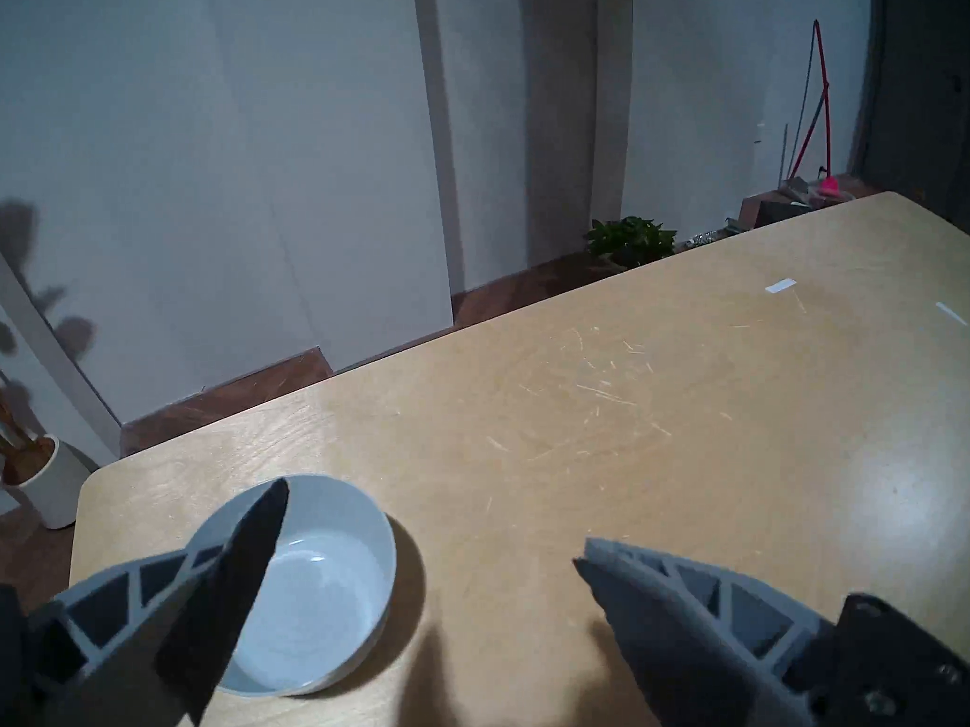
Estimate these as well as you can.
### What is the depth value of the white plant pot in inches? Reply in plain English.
In camera coordinates, the white plant pot has a depth of 47.2 inches.

